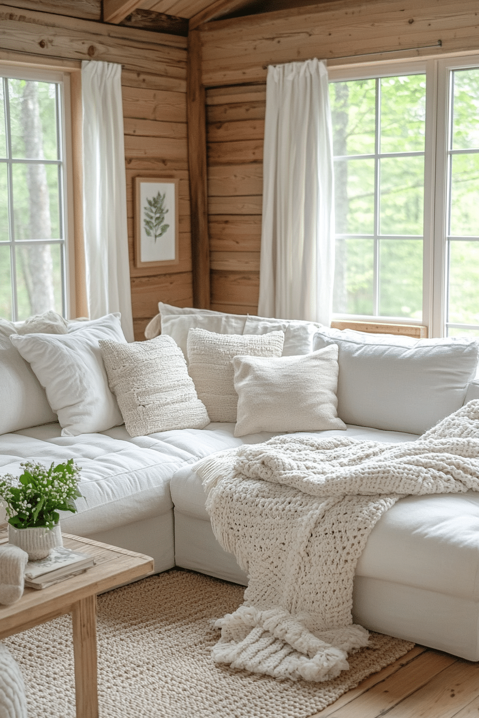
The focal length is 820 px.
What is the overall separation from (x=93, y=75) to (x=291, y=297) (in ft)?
5.19

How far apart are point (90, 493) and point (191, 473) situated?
0.40m

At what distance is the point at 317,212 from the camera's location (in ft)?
14.7

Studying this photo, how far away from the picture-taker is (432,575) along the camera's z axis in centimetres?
238

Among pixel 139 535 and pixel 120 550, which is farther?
pixel 139 535

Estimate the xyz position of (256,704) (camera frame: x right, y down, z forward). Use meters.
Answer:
(0.05, 0.94, 2.23)

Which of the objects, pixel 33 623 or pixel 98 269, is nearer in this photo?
pixel 33 623

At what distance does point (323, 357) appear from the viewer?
11.7 feet

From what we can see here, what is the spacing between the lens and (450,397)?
3299mm

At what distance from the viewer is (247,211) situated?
485cm

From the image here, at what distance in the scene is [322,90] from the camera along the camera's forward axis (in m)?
4.35

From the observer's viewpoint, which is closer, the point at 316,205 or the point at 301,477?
the point at 301,477

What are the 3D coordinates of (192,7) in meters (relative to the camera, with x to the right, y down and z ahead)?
(-0.27, -2.00, 4.66)

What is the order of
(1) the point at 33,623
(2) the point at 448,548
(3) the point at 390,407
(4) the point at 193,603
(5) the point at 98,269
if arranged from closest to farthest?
(1) the point at 33,623
(2) the point at 448,548
(4) the point at 193,603
(3) the point at 390,407
(5) the point at 98,269

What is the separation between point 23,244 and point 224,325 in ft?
3.73

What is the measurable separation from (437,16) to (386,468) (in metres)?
2.45

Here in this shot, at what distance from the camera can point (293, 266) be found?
4.58 metres

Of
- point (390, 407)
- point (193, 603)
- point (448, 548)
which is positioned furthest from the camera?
point (390, 407)

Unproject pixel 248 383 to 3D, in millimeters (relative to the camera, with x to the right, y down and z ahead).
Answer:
(40, 104, 3508)

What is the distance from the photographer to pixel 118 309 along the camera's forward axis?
14.6 feet

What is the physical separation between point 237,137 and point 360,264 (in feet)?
3.55

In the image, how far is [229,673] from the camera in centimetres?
239

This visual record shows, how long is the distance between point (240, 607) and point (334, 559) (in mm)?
360
